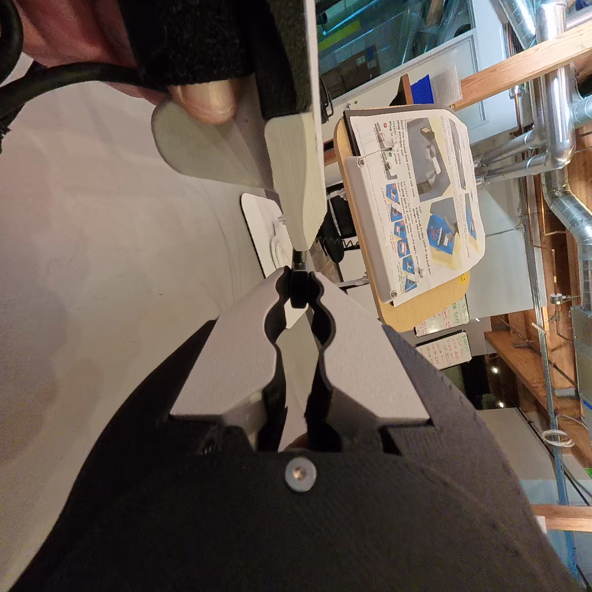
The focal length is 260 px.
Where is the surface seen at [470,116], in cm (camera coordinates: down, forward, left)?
(-222.3, 319.4, -216.6)

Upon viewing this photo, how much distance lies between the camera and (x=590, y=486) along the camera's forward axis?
178.33 inches

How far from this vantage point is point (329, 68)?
14.229 feet

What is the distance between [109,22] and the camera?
83 mm

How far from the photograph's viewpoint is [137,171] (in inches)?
8.93

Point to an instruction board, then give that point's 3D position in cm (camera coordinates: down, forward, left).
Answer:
(424,205), at (-15.2, 43.1, -21.6)

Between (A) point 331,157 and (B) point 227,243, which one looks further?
(A) point 331,157

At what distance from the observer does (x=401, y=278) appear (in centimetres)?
40.9

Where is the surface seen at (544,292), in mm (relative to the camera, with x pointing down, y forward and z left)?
(-45, 3916, -3798)

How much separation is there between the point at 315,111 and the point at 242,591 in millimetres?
104

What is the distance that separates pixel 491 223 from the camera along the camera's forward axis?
396.8 centimetres

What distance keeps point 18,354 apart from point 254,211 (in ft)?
1.12

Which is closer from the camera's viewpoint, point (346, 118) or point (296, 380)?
point (346, 118)

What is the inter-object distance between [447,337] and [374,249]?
1.52 metres

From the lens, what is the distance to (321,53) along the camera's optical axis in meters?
4.36

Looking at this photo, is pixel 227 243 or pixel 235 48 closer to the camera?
pixel 235 48

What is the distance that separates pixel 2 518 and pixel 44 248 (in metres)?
0.13

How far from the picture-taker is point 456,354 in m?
1.65
